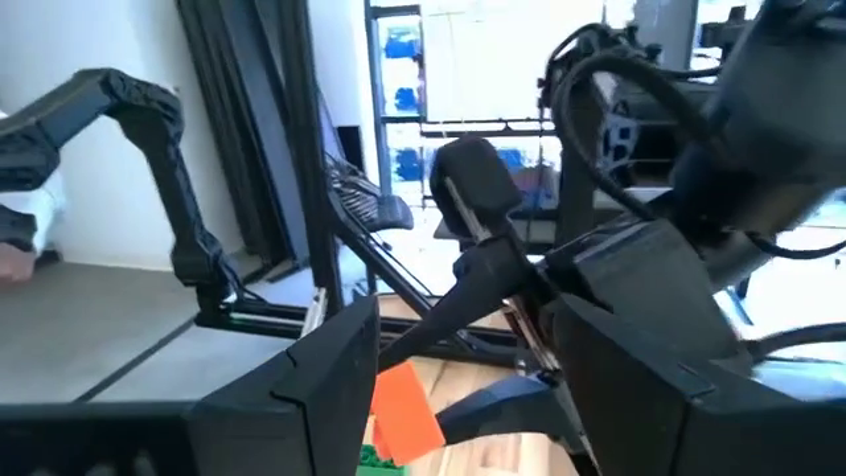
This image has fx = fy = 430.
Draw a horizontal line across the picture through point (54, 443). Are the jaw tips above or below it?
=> above
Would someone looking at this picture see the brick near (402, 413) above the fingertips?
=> no
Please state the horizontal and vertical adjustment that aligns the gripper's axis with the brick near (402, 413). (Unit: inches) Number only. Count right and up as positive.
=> (-0.8, -2.5)
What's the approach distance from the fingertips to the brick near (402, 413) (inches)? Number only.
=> 1.3
